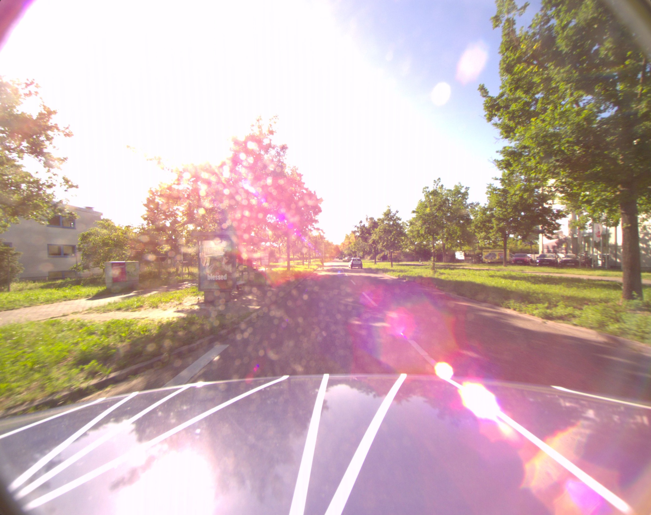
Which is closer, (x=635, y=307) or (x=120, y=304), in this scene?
(x=635, y=307)

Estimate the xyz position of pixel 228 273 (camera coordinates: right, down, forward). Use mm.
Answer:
(-3401, 482, 7954)

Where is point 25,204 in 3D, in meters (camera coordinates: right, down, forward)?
(-10.60, -1.95, 8.04)

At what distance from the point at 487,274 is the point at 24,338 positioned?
20686 millimetres

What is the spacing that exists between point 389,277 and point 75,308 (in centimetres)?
1738

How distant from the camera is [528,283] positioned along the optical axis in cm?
1197

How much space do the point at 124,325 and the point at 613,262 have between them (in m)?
35.6

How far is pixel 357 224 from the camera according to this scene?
4231 cm

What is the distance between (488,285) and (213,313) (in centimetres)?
1293

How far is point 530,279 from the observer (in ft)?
43.6

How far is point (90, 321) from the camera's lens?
6141mm

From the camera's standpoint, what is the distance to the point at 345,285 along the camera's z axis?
13.6 metres

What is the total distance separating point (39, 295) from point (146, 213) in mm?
17971

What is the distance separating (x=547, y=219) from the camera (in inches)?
870

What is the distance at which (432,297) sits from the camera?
9742 mm

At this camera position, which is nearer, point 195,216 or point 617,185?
point 617,185

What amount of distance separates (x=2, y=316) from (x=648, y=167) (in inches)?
675

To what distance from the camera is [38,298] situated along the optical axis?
872cm

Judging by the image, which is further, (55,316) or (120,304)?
(120,304)

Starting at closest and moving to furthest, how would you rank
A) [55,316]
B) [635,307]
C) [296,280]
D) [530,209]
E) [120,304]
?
1. [635,307]
2. [55,316]
3. [120,304]
4. [296,280]
5. [530,209]

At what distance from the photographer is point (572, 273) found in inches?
630

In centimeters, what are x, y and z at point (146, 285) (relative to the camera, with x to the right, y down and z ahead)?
(-1005, 142, 1271)

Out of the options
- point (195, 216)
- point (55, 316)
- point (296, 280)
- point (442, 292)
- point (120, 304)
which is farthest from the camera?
point (296, 280)
